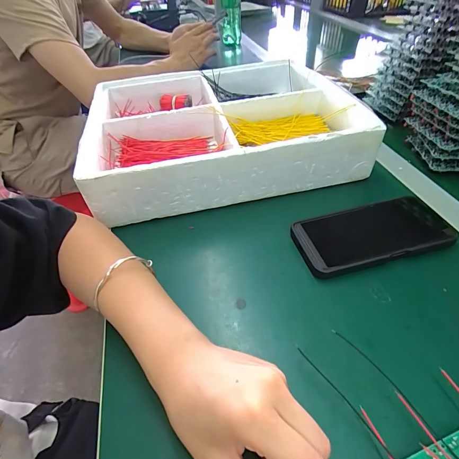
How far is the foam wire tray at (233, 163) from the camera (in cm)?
47.7
